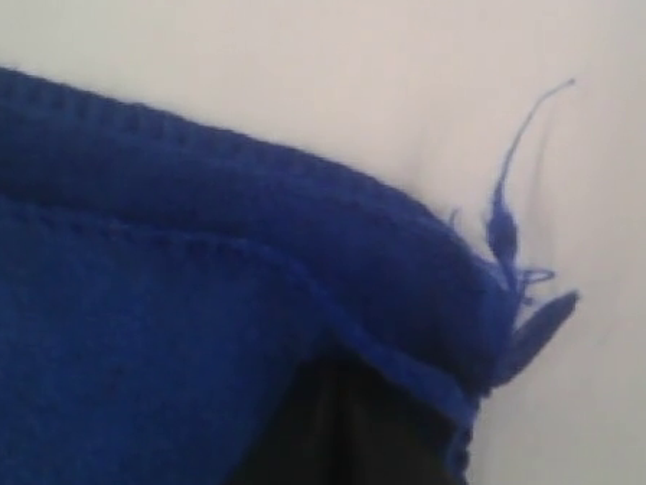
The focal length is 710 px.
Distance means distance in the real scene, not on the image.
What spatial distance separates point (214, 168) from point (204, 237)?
0.012 m

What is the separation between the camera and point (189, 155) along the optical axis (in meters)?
0.123

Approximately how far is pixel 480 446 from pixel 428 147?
54mm

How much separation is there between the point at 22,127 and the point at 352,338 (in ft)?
0.220

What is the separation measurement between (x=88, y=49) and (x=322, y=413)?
3.12 inches

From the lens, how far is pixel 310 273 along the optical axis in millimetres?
125

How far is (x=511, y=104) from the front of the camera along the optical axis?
0.128 meters

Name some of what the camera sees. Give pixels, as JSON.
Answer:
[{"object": "frayed blue thread", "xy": [503, 234]}]

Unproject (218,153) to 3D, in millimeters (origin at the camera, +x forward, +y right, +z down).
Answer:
(124, -18, -15)

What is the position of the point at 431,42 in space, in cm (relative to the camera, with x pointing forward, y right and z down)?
(12.9, 2.0, -3.6)

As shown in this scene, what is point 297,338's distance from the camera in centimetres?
12.4

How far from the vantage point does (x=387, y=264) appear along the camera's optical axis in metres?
0.123

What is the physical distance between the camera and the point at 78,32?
0.428 ft

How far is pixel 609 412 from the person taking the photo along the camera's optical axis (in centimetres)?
12.5

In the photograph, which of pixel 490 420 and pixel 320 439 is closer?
pixel 320 439

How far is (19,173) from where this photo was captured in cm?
12.5

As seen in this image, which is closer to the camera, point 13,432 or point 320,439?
point 320,439
